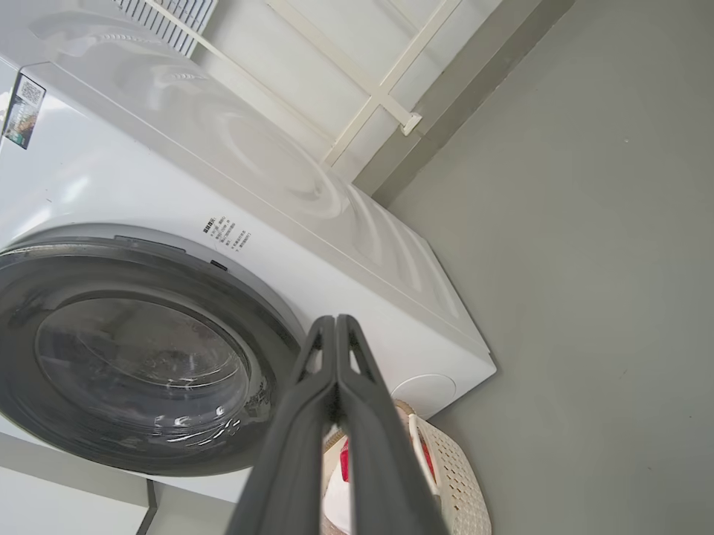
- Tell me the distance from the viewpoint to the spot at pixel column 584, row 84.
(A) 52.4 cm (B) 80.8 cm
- (B)
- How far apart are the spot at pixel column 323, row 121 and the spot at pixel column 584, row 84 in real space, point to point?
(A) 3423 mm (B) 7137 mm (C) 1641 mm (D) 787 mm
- (D)
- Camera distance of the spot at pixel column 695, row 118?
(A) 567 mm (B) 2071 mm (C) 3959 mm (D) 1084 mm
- (A)
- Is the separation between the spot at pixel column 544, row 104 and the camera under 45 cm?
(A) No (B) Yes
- (A)
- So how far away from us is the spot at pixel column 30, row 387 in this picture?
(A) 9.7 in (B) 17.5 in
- (B)
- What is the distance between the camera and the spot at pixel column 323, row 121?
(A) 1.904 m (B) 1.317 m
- (B)
